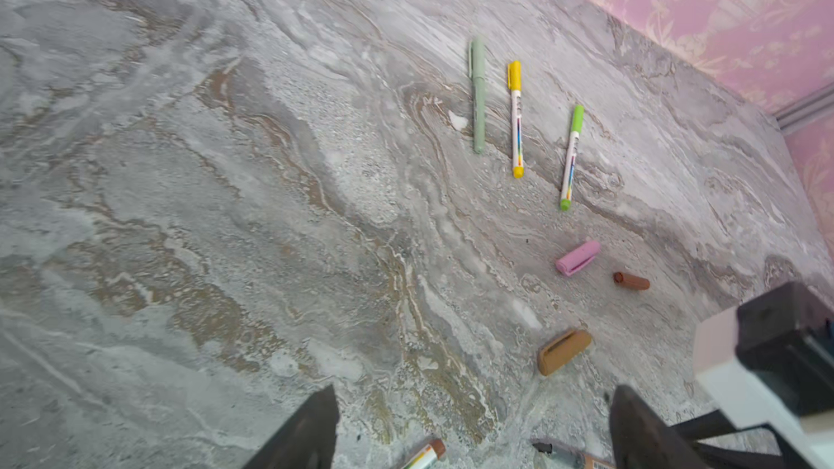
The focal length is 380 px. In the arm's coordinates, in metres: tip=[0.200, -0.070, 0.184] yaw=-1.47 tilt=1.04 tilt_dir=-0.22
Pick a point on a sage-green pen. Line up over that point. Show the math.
Sage-green pen: pixel (477, 95)
Spot straight below the gripper: (330, 411)
Offset right in the picture ≈ 0.096 m
Offset up in the picture ≈ 0.262 m
Picture right, in the arm's axes = (cos(yaw), sin(yaw)) = (cos(-1.47), sin(-1.47)) = (0.101, -0.995)
Picture up, in the arm's axes = (-sin(yaw), cos(yaw)) = (0.995, 0.101)
Move = offset right × picture right + offset up × picture up = 0.096 × (0.101, -0.995) + 0.262 × (0.995, 0.101) = (0.270, -0.069) m
New position = tip + move = (0.200, -0.070) + (0.270, -0.069) = (0.470, -0.139) m
Distance to move = √(0.270² + (-0.069)²) = 0.279 m
Lined up before the move (within 0.02 m)? 0.279 ≥ 0.02, so no
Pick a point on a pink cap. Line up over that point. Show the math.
Pink cap: pixel (577, 257)
Spot straight below the gripper: (330, 411)
Offset right in the picture ≈ 0.204 m
Offset up in the picture ≈ 0.119 m
Picture right, in the arm's axes = (cos(yaw), sin(yaw)) = (cos(-1.47), sin(-1.47)) = (0.101, -0.995)
Picture up, in the arm's axes = (-sin(yaw), cos(yaw)) = (0.995, 0.101)
Move = offset right × picture right + offset up × picture up = 0.204 × (0.101, -0.995) + 0.119 × (0.995, 0.101) = (0.139, -0.191) m
New position = tip + move = (0.200, -0.070) + (0.139, -0.191) = (0.339, -0.261) m
Distance to move = √(0.139² + (-0.191)²) = 0.236 m
Lined up before the move (within 0.02 m)? 0.236 ≥ 0.02, so no
